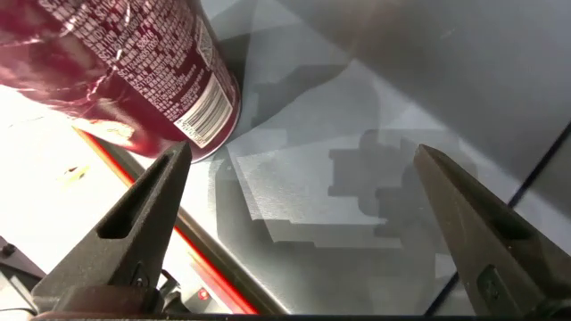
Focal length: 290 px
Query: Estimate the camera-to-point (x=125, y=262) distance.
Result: 2.7 inches.
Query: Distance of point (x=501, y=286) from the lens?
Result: 2.9 inches.
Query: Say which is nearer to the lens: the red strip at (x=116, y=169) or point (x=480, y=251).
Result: Point (x=480, y=251).
